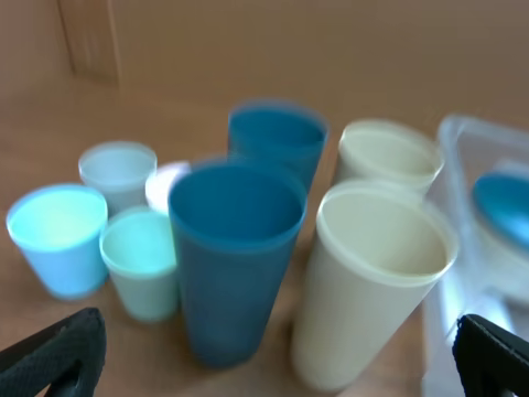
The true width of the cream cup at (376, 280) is 7.6 cm.
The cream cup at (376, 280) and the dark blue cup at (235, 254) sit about 8.3 cm from each other.
